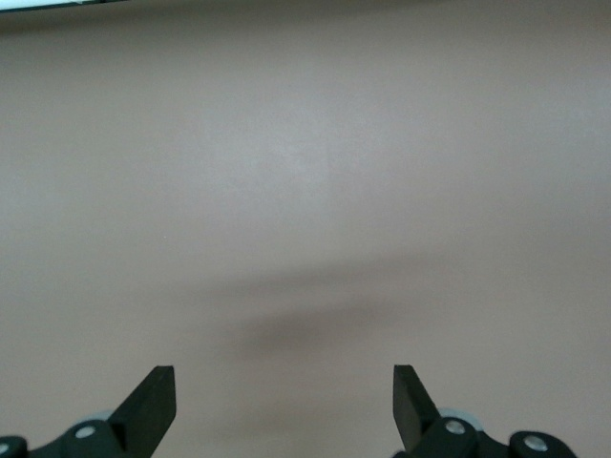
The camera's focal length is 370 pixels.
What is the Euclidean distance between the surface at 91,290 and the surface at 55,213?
13.2 centimetres
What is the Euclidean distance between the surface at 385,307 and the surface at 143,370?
40.5 centimetres
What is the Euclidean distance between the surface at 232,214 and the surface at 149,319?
21.6 centimetres
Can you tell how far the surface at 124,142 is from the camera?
56.5 centimetres
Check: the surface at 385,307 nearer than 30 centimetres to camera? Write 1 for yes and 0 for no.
0
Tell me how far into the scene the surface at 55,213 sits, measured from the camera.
57.2 centimetres
